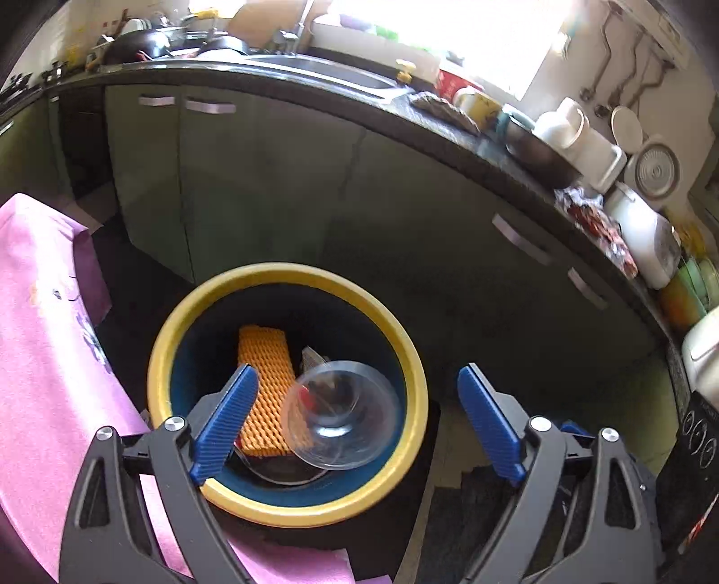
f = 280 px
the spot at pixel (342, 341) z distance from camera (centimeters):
30.4
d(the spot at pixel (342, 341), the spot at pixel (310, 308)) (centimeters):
5.1
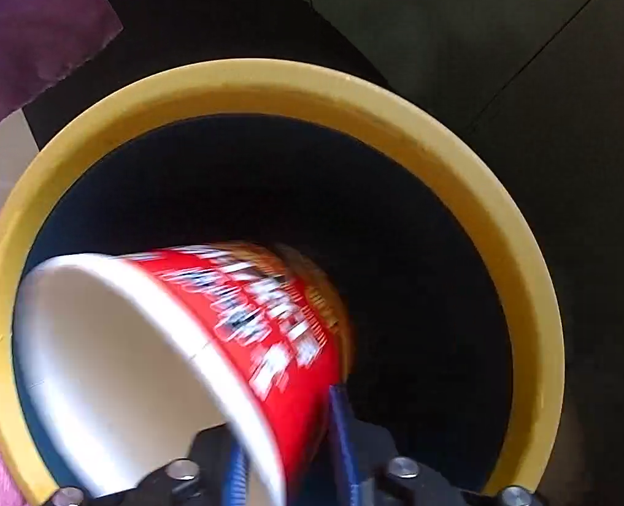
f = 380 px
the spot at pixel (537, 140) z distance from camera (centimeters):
33.9
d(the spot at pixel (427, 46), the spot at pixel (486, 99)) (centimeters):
10.4
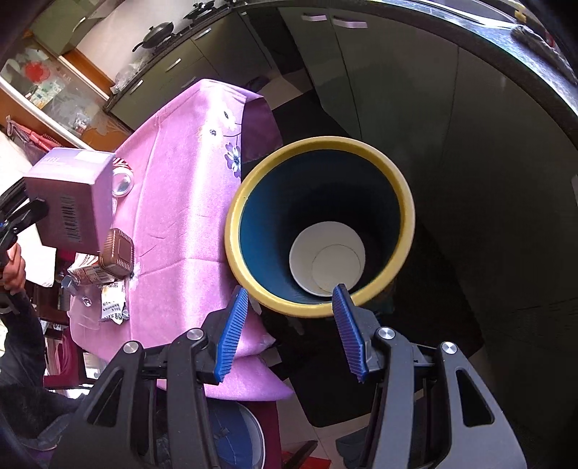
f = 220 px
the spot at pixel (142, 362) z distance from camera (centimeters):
6.1
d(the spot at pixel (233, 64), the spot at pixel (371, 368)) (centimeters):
197.9
